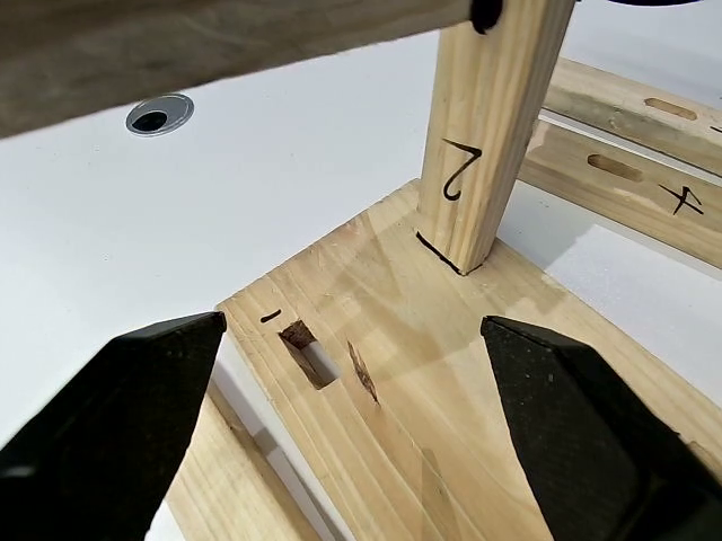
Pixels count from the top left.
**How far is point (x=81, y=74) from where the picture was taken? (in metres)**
It's 0.061 metres away.

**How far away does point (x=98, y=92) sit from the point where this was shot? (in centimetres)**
Estimated at 6.5 centimetres.

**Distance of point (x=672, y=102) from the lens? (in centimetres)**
Its depth is about 22.1 centimetres.

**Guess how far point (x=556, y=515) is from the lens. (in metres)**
I'd say 0.065 metres.

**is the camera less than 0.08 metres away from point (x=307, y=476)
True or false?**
False

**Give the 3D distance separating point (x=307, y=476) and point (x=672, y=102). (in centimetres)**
The distance is about 31.5 centimetres.

